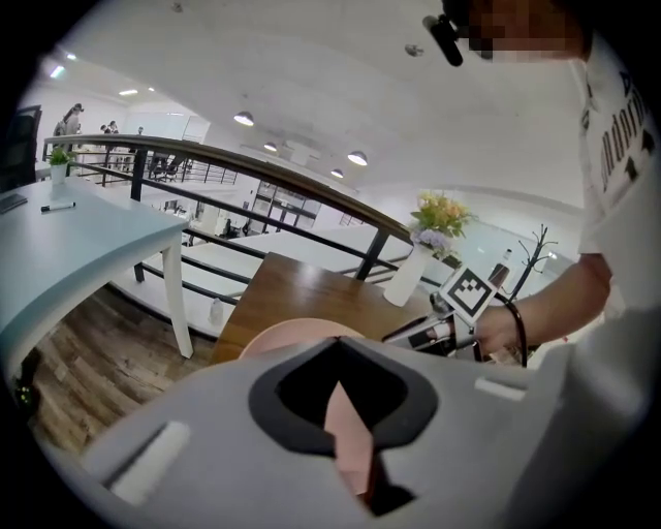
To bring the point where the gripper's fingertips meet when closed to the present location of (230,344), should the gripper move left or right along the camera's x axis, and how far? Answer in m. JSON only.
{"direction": "left", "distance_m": 0.163}

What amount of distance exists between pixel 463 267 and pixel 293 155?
6.917 meters

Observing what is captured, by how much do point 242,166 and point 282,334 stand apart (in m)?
0.662

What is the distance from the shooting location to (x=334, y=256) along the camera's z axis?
246.0 centimetres

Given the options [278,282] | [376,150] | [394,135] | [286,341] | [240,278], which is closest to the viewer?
[286,341]

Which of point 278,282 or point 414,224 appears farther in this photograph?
point 414,224

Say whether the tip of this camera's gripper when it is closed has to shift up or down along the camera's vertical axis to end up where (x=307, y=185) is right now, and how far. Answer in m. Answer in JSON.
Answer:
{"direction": "up", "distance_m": 0.376}

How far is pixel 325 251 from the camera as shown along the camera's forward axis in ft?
7.919

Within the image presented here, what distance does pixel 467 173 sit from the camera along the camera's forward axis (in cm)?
177.4

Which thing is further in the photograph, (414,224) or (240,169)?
(240,169)

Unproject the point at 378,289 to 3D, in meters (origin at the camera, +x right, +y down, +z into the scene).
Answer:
(0.182, 0.112, 0.620)

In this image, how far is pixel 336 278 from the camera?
0.550 meters

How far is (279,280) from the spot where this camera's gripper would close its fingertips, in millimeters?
322

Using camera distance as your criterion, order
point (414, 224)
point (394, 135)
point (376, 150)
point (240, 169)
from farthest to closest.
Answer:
point (376, 150)
point (394, 135)
point (240, 169)
point (414, 224)

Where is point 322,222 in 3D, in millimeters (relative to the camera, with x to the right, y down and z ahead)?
(-528, -1868, 7101)

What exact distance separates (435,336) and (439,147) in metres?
3.837

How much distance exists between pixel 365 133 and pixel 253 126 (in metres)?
4.057

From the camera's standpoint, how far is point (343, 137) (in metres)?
4.241

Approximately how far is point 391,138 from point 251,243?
14.272 ft

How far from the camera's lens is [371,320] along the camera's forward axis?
403 mm

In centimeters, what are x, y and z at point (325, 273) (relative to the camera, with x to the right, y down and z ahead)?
(-2.9, 3.8, 55.3)

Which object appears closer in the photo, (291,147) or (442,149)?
(442,149)

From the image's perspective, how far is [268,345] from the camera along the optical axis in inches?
7.86

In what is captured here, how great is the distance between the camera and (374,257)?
84.0 cm

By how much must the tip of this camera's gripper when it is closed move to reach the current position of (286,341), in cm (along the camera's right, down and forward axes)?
(-8.3, 7.2, 11.6)

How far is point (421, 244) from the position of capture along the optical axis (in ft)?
1.558

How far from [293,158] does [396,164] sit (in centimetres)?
395.6
